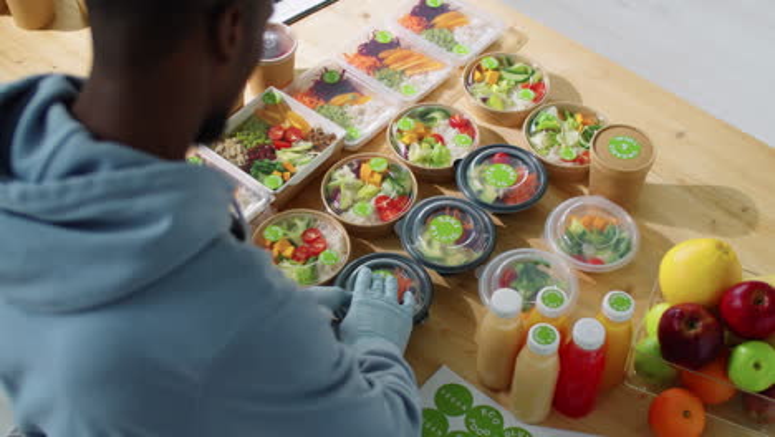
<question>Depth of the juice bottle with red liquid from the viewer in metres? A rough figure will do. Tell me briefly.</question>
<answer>Estimated at 1.5 meters.</answer>
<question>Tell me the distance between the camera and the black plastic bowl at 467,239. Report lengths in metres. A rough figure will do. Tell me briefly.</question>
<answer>Roughly 1.7 meters.</answer>
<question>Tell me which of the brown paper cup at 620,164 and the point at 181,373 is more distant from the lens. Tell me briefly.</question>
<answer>The brown paper cup at 620,164 is further.</answer>
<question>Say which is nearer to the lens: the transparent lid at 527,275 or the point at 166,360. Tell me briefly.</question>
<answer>It looks like the point at 166,360 is nearer.</answer>
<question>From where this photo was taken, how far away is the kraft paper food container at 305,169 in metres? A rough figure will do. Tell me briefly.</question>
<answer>Looks like 1.8 meters.</answer>
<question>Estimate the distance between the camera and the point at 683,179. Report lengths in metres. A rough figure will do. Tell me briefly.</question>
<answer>I'd estimate 1.9 meters.</answer>
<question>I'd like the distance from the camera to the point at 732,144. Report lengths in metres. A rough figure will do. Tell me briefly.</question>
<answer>1.9 meters or so.</answer>
